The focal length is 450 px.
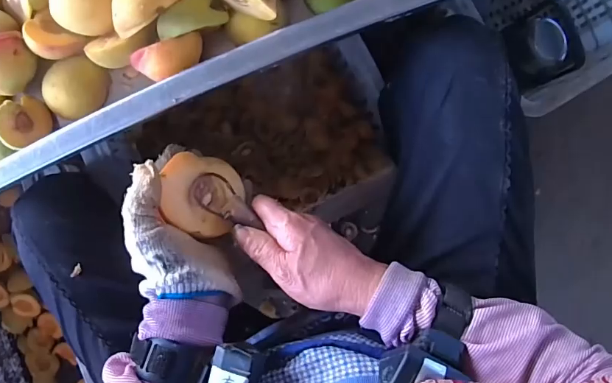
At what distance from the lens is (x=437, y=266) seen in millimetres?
362

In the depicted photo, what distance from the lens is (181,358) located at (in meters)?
0.30

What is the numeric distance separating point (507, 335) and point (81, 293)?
0.34 metres

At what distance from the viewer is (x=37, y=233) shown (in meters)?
0.34

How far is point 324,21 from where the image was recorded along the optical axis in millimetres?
325

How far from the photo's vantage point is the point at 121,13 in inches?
11.88

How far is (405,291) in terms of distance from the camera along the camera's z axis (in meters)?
0.30

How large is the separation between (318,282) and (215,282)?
7.5 centimetres

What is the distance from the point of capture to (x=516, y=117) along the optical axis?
33.8cm

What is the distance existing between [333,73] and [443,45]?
26.9 cm

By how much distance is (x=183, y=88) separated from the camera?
1.067 ft

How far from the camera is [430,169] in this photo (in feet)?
1.19

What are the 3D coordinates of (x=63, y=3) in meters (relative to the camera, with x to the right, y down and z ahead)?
(-0.190, -0.158, 0.309)

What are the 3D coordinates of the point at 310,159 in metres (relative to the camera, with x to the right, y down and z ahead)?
(0.006, -0.041, 0.587)

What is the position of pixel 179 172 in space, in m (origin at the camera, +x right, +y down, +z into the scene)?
(-0.099, -0.015, 0.343)
